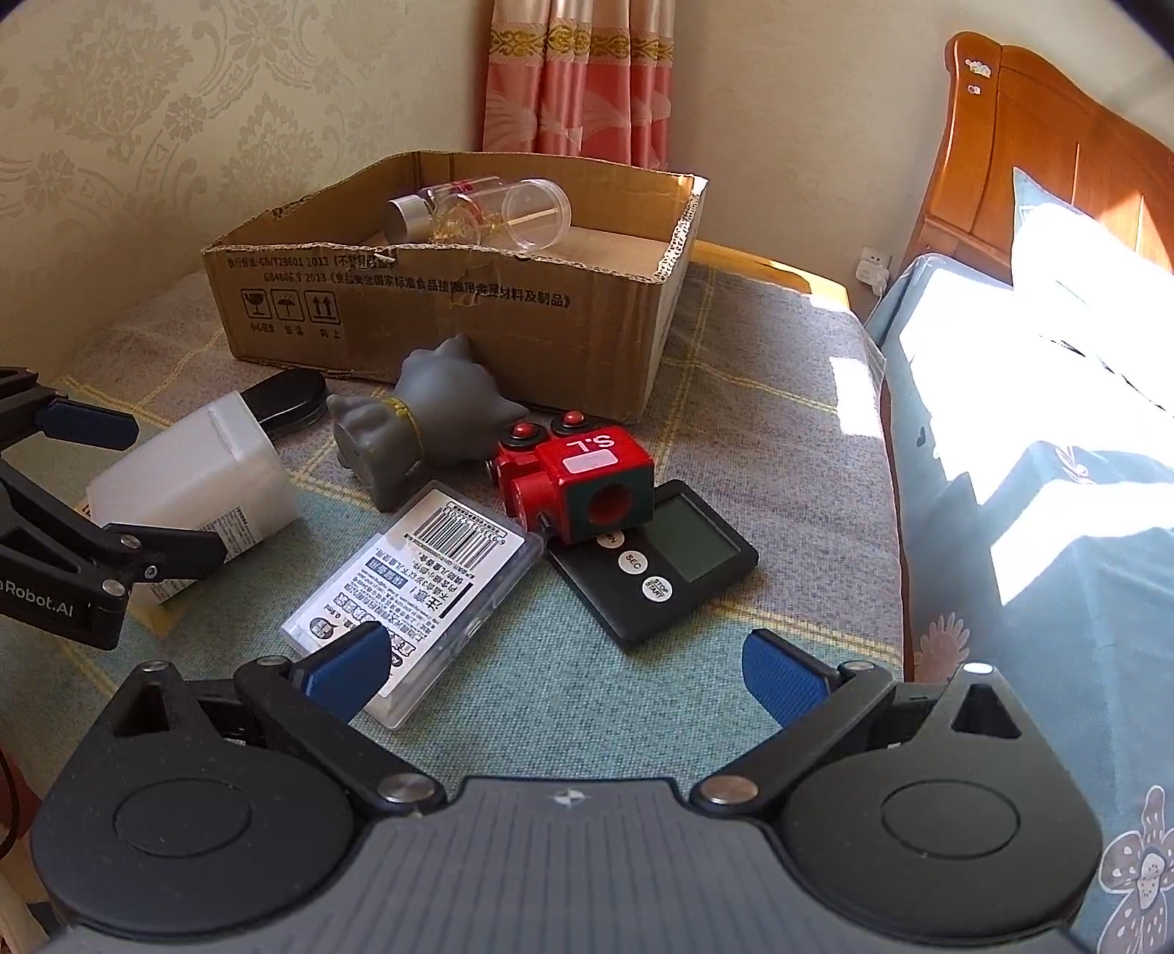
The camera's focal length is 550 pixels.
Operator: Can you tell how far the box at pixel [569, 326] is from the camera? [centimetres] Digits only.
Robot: 22.3
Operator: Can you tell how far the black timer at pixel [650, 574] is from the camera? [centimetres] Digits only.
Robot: 19.5
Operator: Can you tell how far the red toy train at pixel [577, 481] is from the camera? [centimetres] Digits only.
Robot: 18.6
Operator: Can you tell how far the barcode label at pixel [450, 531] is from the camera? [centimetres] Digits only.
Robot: 20.1
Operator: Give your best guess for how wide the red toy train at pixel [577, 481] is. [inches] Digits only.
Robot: 2.3
